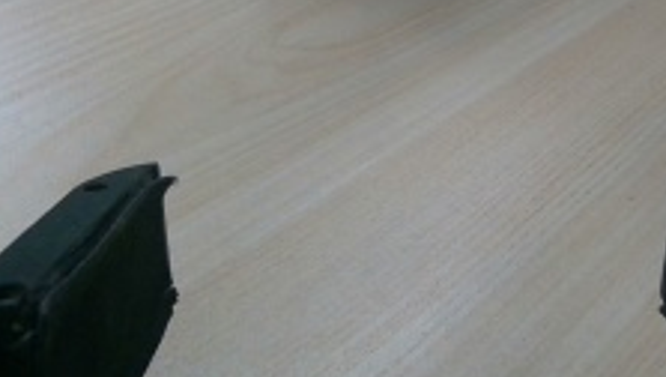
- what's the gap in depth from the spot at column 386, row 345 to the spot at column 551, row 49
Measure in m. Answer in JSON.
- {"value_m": 0.078}
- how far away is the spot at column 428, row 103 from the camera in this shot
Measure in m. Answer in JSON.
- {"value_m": 0.214}
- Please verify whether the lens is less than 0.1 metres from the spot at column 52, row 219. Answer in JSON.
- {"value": true}
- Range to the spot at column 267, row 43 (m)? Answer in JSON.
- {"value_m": 0.238}
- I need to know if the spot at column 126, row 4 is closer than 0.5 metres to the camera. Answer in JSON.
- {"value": true}
